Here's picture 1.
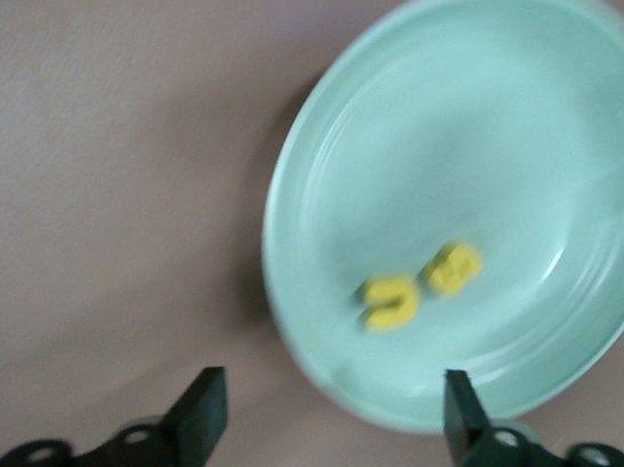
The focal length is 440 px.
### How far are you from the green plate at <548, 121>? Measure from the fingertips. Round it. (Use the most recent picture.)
15 centimeters.

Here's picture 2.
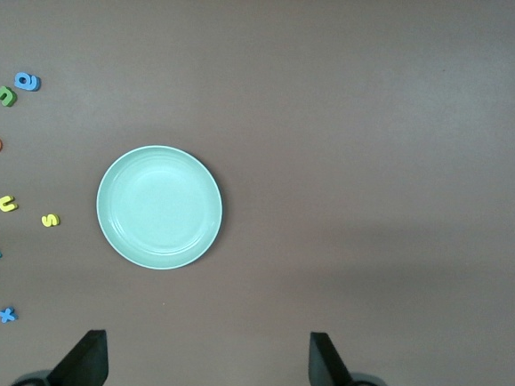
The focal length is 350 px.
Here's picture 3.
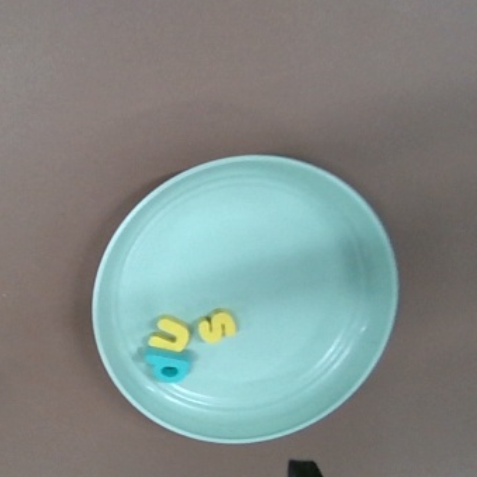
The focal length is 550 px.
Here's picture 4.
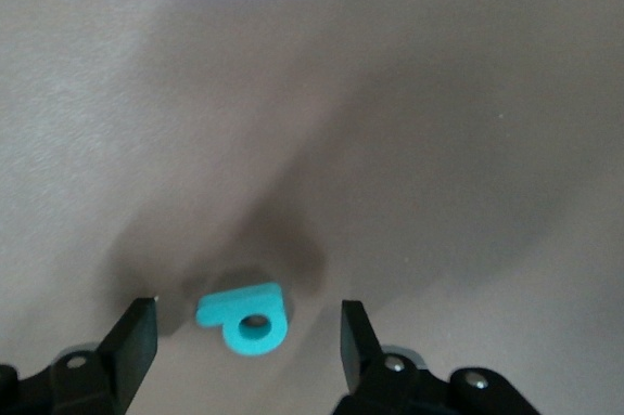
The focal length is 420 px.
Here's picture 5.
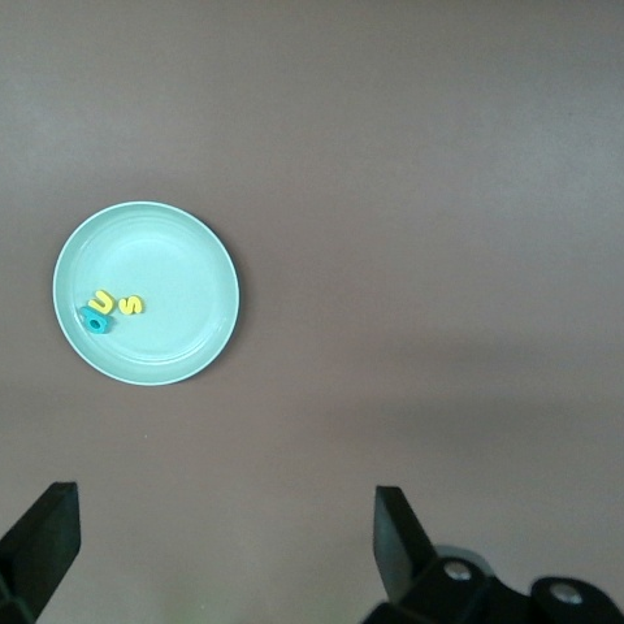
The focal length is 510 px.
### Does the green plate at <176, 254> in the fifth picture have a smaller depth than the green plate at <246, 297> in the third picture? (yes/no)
No.

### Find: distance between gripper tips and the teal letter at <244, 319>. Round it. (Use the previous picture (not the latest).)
1 centimeter.

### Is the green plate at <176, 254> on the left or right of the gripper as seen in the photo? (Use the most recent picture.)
Left.

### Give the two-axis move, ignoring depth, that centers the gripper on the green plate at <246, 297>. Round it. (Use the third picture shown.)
7 centimeters to the right, then 2 centimeters up.

